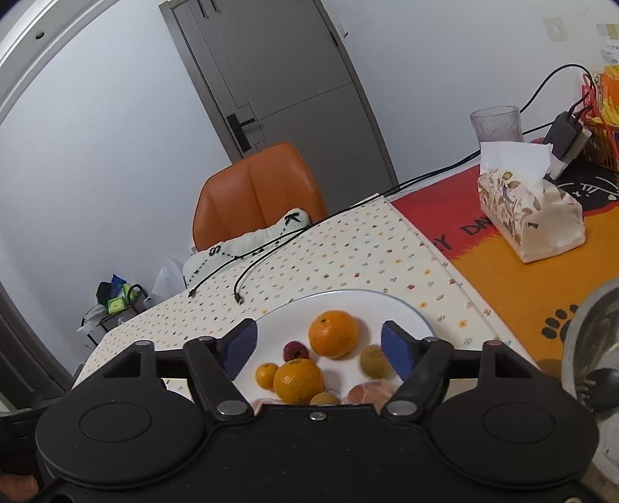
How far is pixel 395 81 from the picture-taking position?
1100 millimetres

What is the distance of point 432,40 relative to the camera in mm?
696

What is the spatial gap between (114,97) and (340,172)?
5.034 ft

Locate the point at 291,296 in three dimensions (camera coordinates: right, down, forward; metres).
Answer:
(-0.034, 0.051, 0.365)

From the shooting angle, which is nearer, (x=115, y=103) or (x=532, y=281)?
(x=532, y=281)

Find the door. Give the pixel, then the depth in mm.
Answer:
[278, 70], 1381 mm

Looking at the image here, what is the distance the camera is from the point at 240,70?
4.411 ft

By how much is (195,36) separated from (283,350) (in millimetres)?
1787

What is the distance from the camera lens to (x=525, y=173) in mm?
230

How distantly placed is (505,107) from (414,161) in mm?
1128

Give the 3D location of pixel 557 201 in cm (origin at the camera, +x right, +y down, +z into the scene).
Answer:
(23.0, -5.3, 20.3)

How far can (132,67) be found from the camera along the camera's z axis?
119.1 cm

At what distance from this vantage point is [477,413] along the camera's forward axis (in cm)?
4.9

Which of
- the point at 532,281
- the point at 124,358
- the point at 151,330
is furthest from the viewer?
the point at 151,330

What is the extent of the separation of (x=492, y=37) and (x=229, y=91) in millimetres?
1365

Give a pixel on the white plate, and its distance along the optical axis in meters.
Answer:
(402, 310), 0.213 meters

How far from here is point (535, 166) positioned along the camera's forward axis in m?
0.216

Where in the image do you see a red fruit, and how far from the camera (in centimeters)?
[296, 351], 23.7 centimeters

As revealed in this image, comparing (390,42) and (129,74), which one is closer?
(390,42)

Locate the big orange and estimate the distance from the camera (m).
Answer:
(332, 334), 0.225 m

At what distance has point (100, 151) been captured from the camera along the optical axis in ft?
4.465
